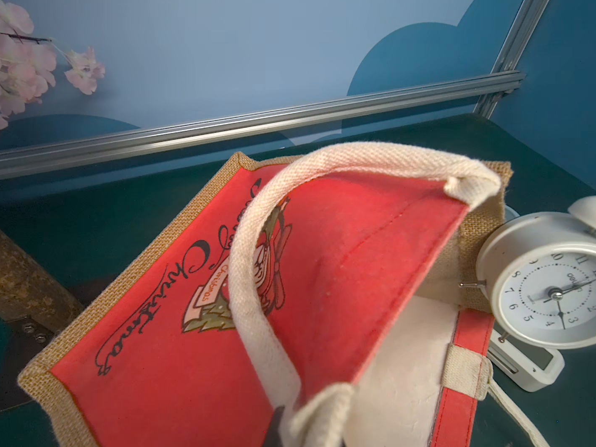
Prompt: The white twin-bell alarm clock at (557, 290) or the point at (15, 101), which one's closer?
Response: white twin-bell alarm clock at (557, 290)

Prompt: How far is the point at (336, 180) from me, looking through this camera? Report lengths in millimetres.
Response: 135

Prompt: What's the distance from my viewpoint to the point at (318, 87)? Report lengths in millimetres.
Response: 559

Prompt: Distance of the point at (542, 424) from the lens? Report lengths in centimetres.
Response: 28.2

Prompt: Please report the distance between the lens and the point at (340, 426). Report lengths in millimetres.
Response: 68

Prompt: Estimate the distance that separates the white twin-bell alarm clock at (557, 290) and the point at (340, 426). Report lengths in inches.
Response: 7.4

